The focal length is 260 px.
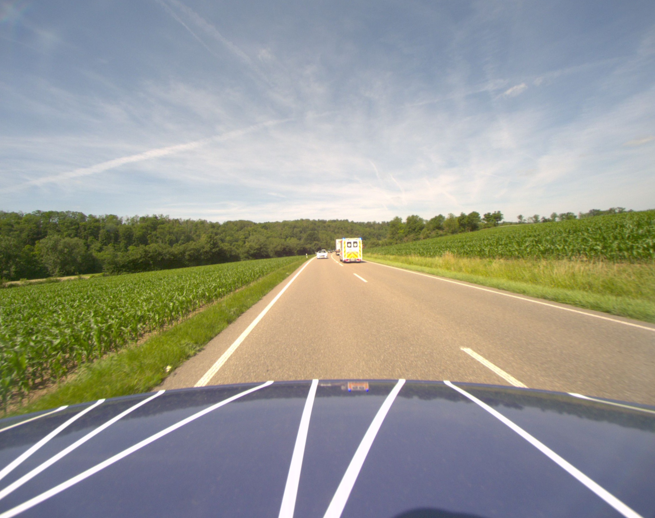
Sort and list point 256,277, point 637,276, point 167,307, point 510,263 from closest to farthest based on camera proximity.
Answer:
point 637,276
point 167,307
point 510,263
point 256,277

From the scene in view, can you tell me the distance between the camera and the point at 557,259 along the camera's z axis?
1394cm

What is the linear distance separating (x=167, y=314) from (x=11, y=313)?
10705 millimetres

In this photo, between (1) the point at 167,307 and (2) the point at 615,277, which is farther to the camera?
(1) the point at 167,307

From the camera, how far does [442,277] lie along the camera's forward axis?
43.6 ft

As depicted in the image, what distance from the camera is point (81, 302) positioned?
1393 centimetres

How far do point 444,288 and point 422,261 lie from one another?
511 inches

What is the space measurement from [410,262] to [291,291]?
51.3ft

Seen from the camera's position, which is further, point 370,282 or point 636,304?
point 370,282

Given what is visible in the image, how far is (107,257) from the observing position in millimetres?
68237

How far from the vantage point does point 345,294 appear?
9348 millimetres

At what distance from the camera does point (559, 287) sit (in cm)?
892

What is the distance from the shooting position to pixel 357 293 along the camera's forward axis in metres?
9.38

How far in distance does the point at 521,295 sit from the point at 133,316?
42.9 ft

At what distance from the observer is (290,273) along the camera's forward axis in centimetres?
1705

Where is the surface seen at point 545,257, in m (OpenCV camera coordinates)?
(11.08, -0.11, 13.63)

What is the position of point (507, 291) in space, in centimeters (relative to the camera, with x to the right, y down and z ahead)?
(593, 108, 881)

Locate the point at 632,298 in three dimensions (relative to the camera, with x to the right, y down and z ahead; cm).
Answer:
(767, 99, 688)

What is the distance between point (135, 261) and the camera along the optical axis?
7407cm

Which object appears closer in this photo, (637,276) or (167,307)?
(637,276)

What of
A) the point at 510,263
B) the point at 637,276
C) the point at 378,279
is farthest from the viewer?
the point at 510,263

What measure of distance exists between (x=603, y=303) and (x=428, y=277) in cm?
752

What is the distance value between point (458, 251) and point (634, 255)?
38.8 ft
